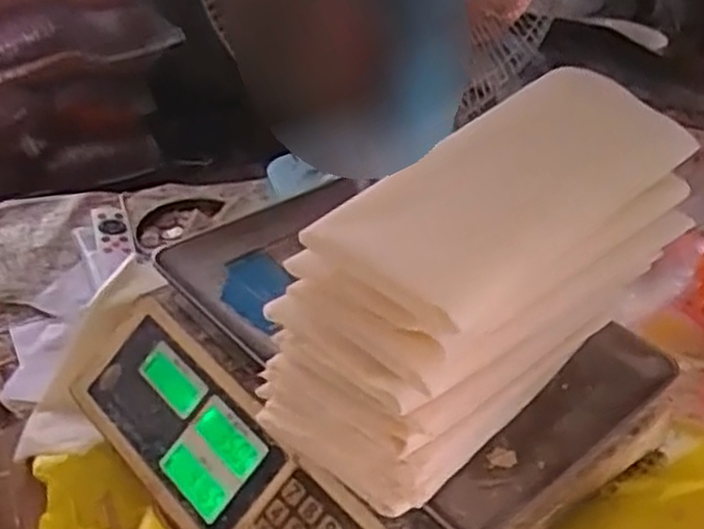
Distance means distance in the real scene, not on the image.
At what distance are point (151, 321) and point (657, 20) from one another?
111.0 cm

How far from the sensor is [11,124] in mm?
1508

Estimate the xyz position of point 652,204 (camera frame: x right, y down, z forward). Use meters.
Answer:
(0.185, -0.037, 0.488)

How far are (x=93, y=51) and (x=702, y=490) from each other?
4.536 ft

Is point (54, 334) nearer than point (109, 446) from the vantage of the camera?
No

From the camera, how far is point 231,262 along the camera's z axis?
2.064ft

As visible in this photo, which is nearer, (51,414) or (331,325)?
(331,325)

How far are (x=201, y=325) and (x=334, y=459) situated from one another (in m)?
0.18

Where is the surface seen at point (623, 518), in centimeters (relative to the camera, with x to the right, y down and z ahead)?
(19.4, 18.2, 56.3)

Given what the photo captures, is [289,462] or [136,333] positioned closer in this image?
[289,462]

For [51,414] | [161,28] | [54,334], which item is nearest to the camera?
[51,414]

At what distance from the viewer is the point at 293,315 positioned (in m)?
0.45

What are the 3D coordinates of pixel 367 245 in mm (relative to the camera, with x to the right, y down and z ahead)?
(8, -10, 418)

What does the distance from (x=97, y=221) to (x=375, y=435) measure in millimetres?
555

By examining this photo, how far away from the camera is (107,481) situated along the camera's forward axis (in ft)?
1.92

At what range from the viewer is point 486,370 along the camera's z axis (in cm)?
43.7

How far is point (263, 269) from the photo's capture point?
641 millimetres

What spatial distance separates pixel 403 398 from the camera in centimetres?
40.4

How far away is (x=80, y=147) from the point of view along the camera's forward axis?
5.470 ft

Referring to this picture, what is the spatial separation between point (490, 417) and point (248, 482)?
16.5 cm

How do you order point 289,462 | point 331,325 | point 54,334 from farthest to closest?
point 54,334 → point 289,462 → point 331,325

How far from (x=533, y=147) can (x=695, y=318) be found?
37.6 cm

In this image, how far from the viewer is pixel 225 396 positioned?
1.814 feet
